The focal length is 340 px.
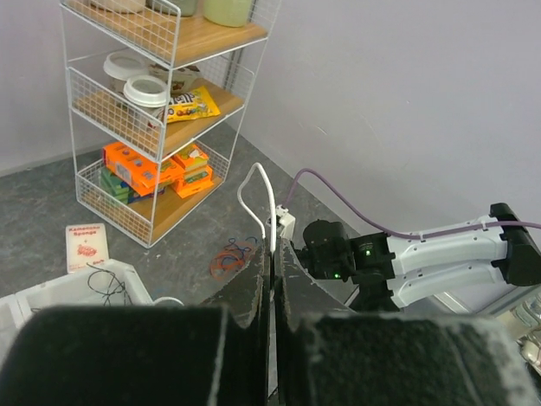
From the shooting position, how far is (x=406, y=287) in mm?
629

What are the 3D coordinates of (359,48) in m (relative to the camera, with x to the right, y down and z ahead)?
(0.222, -0.384, 0.836)

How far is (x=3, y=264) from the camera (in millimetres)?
607

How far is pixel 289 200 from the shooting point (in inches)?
38.62

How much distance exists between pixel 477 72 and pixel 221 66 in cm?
71.3

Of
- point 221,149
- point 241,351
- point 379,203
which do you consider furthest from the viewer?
point 221,149

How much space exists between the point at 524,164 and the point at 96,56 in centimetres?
90.6

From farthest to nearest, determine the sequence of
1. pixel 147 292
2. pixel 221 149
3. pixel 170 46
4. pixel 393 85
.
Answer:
pixel 221 149, pixel 393 85, pixel 147 292, pixel 170 46

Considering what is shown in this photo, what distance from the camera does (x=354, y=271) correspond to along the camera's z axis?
0.58 metres

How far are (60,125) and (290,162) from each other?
2.072 feet

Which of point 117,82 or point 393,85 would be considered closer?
point 117,82

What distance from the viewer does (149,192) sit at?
2.343ft

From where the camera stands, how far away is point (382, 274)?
1.895 feet

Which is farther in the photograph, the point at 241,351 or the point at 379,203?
the point at 379,203

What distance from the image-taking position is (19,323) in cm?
48.6

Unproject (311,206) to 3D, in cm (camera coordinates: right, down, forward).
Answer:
(12.0, 1.0, 99.7)

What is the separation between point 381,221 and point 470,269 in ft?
1.31

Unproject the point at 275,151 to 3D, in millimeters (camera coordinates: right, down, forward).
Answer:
(17, -169, 1110)

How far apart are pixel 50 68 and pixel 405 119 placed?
795 millimetres

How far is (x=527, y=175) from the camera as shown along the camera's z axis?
0.71 m

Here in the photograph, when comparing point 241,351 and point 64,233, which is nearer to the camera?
point 241,351

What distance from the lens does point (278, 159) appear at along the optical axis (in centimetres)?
109.5

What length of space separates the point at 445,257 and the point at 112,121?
0.61 metres
